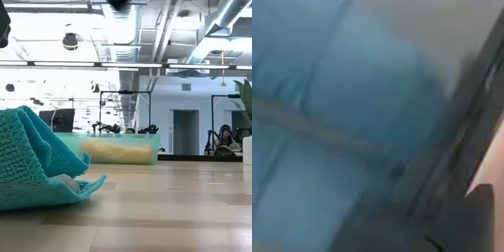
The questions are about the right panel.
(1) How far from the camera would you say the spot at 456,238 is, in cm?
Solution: Maybe 7.1 cm.
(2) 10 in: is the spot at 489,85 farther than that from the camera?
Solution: no
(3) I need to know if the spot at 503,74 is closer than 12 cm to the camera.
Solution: no
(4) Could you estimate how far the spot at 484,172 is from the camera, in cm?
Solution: Somewhere near 15.6 cm.
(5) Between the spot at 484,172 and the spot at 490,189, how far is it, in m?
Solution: 0.062 m
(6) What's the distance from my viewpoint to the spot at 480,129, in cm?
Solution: About 16.2 cm.
